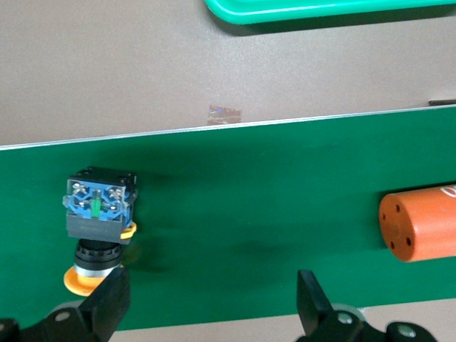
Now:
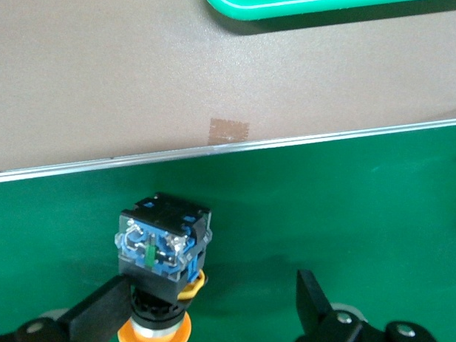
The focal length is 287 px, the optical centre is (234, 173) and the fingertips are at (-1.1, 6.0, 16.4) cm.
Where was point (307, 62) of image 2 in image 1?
[292, 60]
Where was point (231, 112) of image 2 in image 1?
[227, 101]
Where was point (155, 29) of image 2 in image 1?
[165, 29]
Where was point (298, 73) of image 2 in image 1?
[284, 69]
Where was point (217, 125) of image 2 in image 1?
[215, 112]
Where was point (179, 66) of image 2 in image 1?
[184, 61]
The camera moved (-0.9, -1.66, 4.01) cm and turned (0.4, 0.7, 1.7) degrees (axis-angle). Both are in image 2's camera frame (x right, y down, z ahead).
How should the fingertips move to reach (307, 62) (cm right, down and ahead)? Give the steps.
Match in image 1: (292, 60)
Lens distortion: small
Without the rotation = (292, 60) rotated by (-0.4, -0.7, -1.7) degrees = (285, 61)
Parallax in x = 285 - 307 = -22 px
Pixels from centre = 285 - 234 = 51 px
Depth = (focal length × move right - pixels from centre × move ahead) / parallax = (287 × (-0.9) - 51 × 4.01) / (-22) = (-258.3 - 204.51) / (-22) = -462.81 / (-22) = 21.0 cm
Right of the camera = (x - centre x) × depth / focal length = (307 - 234) × 21.0 / 287 = 5.3 cm
Down from the camera = (y - centre y) × depth / focal length = (62 - 173) × 21.0 / 287 = -8.1 cm
Offset = (right, down, depth) - fingertips = (5.3, -8.1, 21.0) - (-1.1, 6.0, 16.4) = (6.4, -14.1, 4.6) cm
Would closing now pinch that exact spot? no
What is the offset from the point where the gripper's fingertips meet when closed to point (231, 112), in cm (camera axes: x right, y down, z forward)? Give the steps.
Match in image 1: (227, 101)
Lens distortion: small
Without the rotation = (227, 101) rotated by (-0.4, -0.7, -1.7) degrees = (221, 103)
Parallax in x = 221 - 231 = -10 px
Pixels from centre = 221 - 234 = -13 px
Depth = (focal length × move right - pixels from centre × move ahead) / parallax = (287 × (-0.9) - (-13) × 4.01) / (-10) = (-258.3 - (-52.13)) / (-10) = -206.17 / (-10) = 20.6 cm
Right of the camera = (x - centre x) × depth / focal length = (231 - 234) × 20.6 / 287 = -0.2 cm
Down from the camera = (y - centre y) × depth / focal length = (112 - 173) × 20.6 / 287 = -4.4 cm
Offset = (right, down, depth) - fingertips = (-0.2, -4.4, 20.6) - (-1.1, 6.0, 16.4) = (0.9, -10.4, 4.2) cm
Would closing now pinch that exact spot? no
